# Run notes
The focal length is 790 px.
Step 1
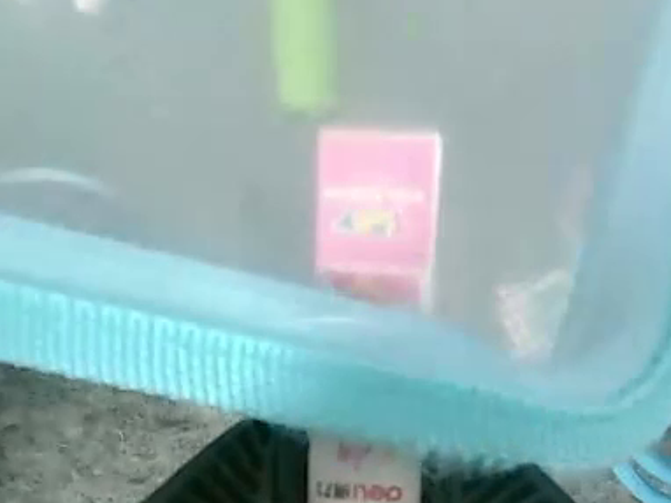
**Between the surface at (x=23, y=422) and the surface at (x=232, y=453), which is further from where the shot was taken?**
The surface at (x=23, y=422).

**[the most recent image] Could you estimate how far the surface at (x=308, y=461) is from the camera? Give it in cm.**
11.6 cm.

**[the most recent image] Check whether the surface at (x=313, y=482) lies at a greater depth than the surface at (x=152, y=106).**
No.

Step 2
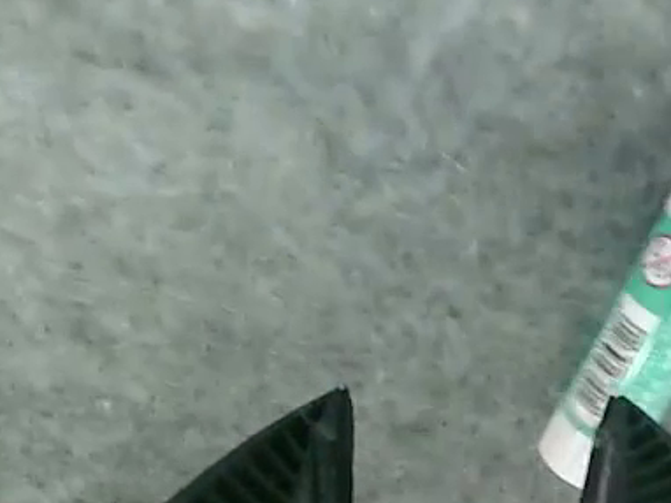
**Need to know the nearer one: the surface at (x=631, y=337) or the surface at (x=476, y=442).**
The surface at (x=631, y=337).

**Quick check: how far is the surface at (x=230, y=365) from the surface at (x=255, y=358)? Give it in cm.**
0.6 cm.

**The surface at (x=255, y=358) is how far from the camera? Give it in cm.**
18.1 cm.

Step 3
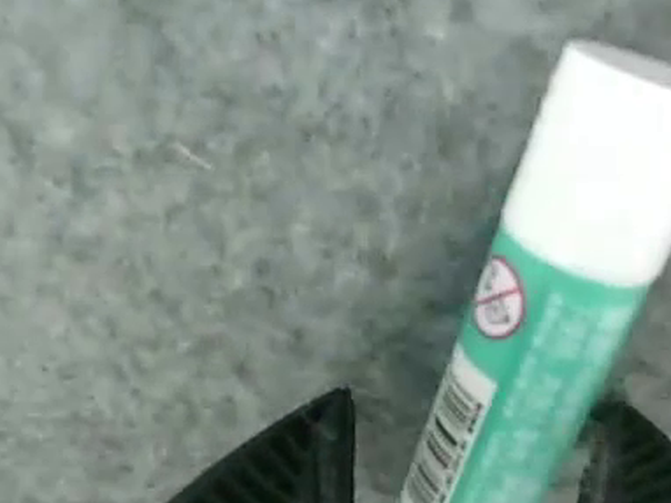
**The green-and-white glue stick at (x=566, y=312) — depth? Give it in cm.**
8.7 cm.

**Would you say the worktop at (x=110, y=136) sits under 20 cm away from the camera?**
Yes.

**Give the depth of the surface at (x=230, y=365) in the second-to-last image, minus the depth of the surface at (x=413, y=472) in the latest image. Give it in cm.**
7.0 cm.

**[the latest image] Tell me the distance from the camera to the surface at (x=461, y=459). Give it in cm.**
10.2 cm.

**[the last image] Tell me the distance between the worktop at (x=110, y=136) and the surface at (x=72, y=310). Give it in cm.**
2.8 cm.

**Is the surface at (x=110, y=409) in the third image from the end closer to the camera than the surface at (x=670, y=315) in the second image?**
No.

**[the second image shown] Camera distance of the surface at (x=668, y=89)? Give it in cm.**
14.6 cm.

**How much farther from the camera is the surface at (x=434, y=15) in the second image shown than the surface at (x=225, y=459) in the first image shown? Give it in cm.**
3.8 cm.

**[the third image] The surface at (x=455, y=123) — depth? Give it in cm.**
10.0 cm.

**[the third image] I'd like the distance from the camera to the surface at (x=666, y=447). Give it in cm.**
10.4 cm.

